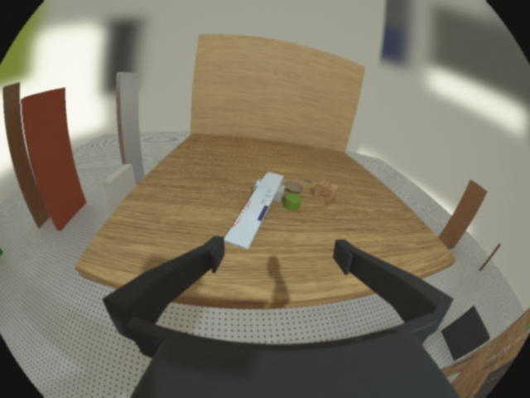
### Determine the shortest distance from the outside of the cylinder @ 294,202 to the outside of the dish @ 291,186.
About 38 mm.

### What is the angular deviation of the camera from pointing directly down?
About 59 deg.

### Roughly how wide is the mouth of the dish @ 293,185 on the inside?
About 52 mm.

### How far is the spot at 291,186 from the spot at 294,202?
About 119 mm.

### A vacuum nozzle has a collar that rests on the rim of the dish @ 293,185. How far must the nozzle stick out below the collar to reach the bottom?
About 9 mm.

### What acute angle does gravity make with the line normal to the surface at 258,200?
About 8 deg.

